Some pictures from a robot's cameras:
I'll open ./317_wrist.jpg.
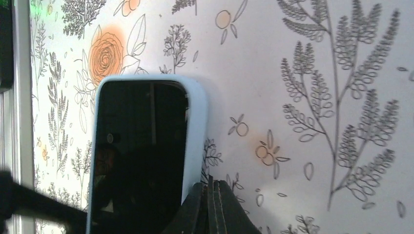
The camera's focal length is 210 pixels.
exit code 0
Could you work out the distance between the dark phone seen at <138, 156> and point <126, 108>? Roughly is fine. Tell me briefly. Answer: Somewhere around 1 inch.
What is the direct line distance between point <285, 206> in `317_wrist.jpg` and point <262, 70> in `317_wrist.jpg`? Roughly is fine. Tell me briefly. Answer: About 2 inches.
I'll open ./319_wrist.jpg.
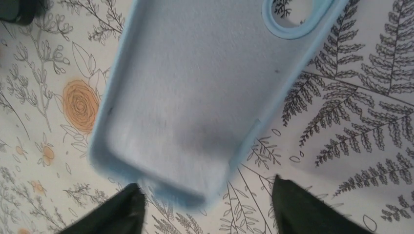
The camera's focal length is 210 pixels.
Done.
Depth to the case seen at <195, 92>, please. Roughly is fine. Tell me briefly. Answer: The case seen at <195, 92> sits about 5 inches away.
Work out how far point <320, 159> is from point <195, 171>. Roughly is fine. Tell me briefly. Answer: Around 3 inches, point to point.
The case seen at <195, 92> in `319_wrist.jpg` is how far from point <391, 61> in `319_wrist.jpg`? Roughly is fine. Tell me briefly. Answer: I get 3 inches.
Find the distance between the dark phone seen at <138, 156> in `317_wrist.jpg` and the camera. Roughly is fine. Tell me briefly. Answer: That's 4 inches.
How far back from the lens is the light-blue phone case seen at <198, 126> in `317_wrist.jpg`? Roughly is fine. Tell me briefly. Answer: It's about 4 inches away.
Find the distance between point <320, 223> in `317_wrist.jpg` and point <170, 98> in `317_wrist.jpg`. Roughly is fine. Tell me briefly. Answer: 3 inches
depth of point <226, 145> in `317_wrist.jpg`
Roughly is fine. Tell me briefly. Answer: Approximately 4 inches.
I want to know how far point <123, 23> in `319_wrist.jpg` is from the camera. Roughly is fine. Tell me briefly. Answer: 5 inches, roughly.
